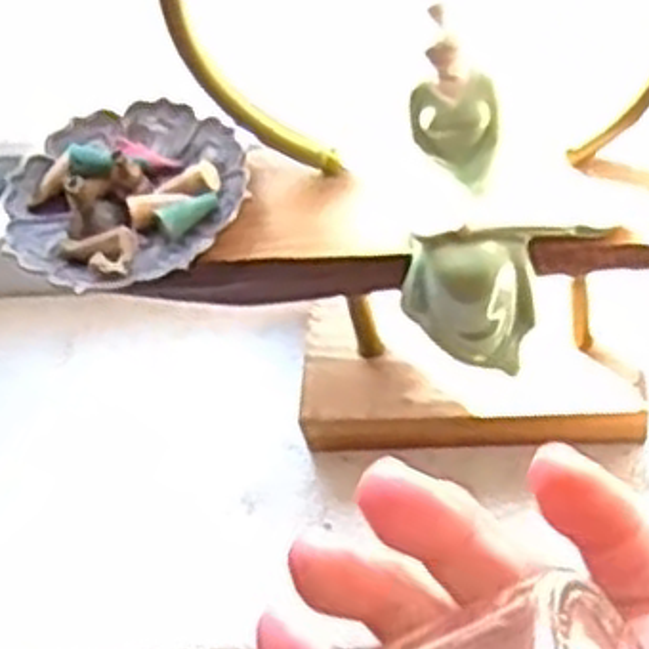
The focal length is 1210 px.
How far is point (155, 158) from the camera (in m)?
0.397
